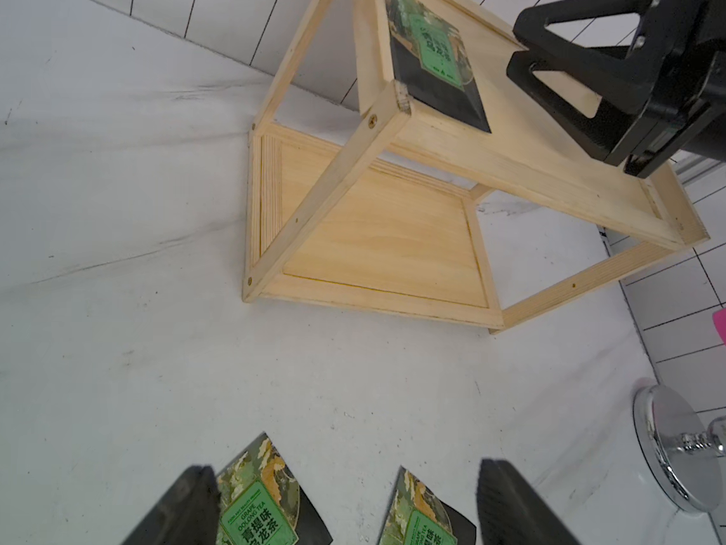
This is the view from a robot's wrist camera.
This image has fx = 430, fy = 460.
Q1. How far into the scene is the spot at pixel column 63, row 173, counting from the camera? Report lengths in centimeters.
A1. 31.3 centimeters

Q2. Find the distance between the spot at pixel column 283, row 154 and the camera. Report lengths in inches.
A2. 16.4 inches

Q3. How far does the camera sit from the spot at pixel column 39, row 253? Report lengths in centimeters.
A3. 28.5 centimeters

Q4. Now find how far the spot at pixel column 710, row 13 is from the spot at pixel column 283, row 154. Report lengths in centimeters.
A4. 32.8 centimeters

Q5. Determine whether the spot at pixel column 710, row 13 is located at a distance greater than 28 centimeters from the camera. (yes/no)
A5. No

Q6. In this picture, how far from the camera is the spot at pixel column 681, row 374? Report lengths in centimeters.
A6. 73.5 centimeters

